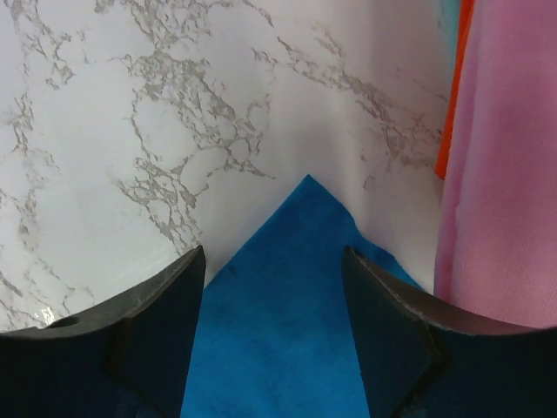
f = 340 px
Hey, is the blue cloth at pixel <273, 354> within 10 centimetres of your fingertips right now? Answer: yep
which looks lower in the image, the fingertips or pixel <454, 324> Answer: pixel <454, 324>
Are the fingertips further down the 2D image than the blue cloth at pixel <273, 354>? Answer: nope
